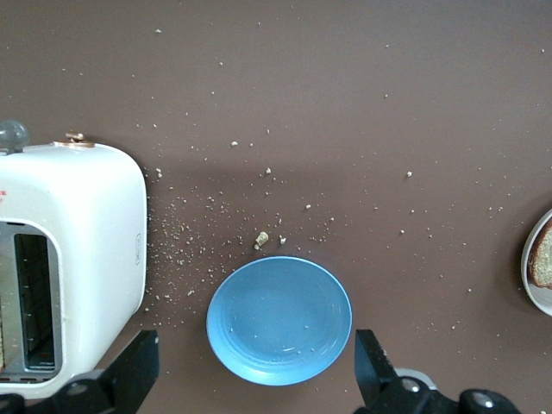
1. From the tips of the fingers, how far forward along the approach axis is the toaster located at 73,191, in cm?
Approx. 10.8 cm.
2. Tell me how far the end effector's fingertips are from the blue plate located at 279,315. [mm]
Approx. 317 mm.
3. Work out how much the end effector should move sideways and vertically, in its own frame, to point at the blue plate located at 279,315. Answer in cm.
Right by 1.0 cm, then down by 11.1 cm.
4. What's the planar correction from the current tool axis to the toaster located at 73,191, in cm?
Left by 15.4 cm, then up by 6.8 cm.
